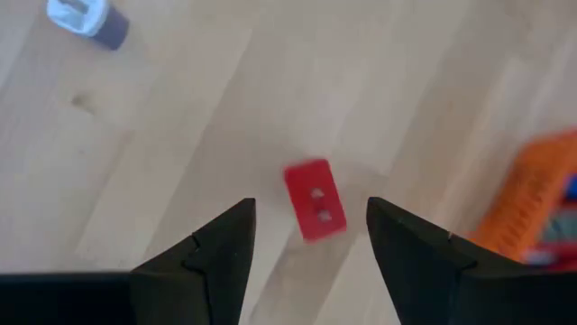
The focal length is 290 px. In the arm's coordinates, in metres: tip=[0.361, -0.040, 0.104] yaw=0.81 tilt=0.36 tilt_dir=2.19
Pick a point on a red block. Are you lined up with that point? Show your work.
Red block: at (309, 181)
Going straight down, the gripper lands at: (298, 192)
Error right in the picture ≈ 0.007 m
Error up in the picture ≈ 0.006 m
Picture right, in the arm's axes = (cos(yaw), sin(yaw)) = (cos(0.81), sin(0.81)) = (0.689, 0.724)
Picture up, in the arm's axes = (-sin(yaw), cos(yaw)) = (-0.724, 0.689)
Move = error right × picture right + error up × picture up = 0.007 × (0.689, 0.724) + 0.006 × (-0.724, 0.689) = (0.000, 0.009) m
New position = tip + move = (0.361, -0.040) + (0.000, 0.009) = (0.361, -0.031) m
Distance to move = √(0.000² + 0.009²) = 0.009 m
Lined up (within 0.02 m)? 0.009 < 0.02, so yes
